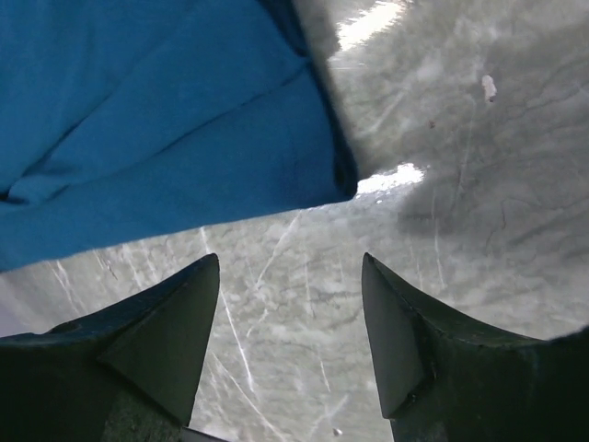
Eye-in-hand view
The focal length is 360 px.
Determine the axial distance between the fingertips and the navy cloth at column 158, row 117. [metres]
0.07

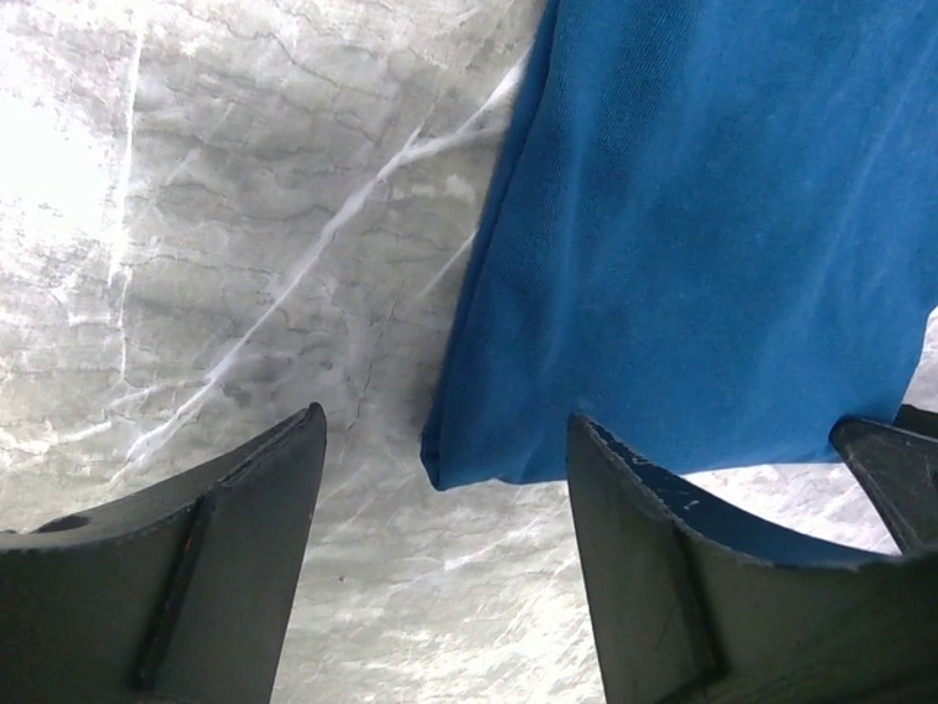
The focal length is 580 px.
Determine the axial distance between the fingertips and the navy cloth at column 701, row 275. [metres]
0.05

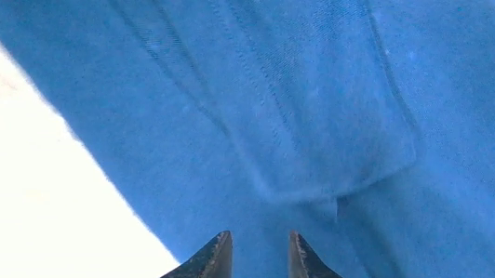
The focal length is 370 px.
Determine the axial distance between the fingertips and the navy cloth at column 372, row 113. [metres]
0.05

